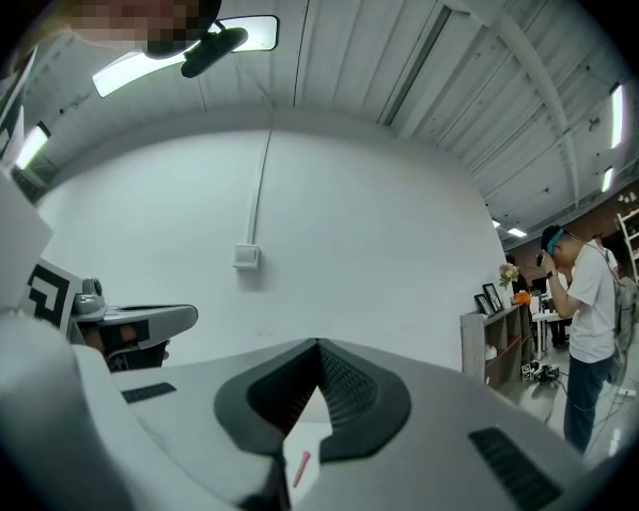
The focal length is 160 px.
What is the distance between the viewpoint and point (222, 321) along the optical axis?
485mm

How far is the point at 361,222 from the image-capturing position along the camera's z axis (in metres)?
0.722

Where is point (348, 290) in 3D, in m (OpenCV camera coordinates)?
(0.113, 0.134, 0.608)

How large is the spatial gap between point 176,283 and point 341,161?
0.984 m

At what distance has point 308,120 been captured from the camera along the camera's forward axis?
941mm

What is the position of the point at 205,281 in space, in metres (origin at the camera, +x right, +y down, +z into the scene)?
(-0.416, 0.095, 0.514)

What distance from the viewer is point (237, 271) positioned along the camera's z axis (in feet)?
1.806

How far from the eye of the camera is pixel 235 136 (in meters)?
0.776

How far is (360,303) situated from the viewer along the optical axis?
60.1cm

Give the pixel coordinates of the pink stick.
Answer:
(301,467)

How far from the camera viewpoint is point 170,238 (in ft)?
1.739

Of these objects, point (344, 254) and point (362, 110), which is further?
point (362, 110)

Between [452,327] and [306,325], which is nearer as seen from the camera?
[306,325]

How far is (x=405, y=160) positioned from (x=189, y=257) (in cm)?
140.0

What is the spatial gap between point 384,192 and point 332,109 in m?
0.888

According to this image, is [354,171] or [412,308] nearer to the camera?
[412,308]

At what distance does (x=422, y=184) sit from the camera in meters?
0.940

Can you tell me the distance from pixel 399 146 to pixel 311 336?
1.398m
